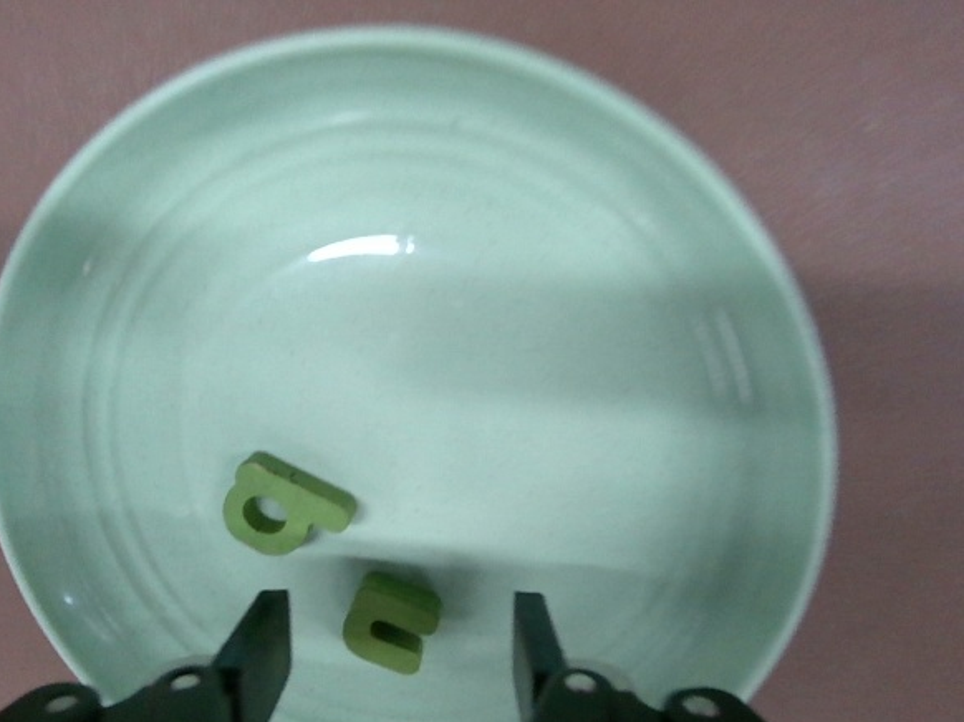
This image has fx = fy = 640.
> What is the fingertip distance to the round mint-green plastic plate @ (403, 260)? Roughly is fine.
Close to 10 centimetres.
